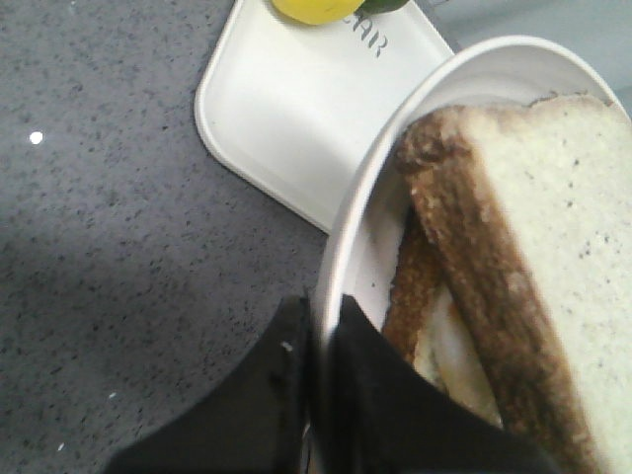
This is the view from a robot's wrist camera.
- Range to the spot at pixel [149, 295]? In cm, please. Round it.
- Maybe 24 cm.
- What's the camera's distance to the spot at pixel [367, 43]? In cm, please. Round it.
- It's roughly 43 cm from the lens.
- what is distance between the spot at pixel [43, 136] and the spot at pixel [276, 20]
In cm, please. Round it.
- Roughly 19 cm.
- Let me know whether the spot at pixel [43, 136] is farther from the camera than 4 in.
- Yes.
